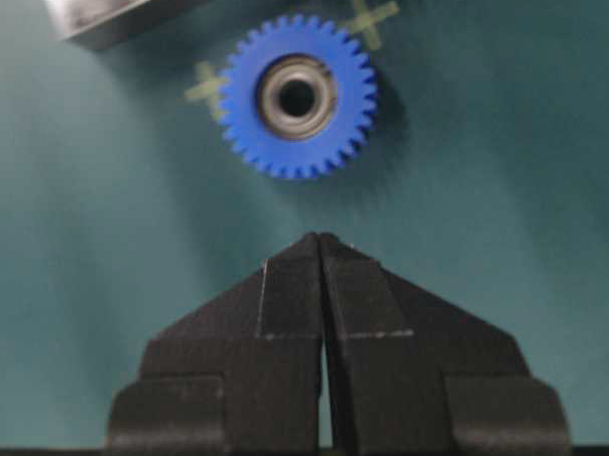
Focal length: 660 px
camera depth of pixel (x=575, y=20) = 25.2 centimeters.
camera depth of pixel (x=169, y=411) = 7.8 centimeters.
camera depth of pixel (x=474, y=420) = 7.8 centimeters.
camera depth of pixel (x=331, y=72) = 25.4 centimeters.
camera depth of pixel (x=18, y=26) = 29.6 centimeters.
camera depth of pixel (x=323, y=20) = 27.1 centimeters.
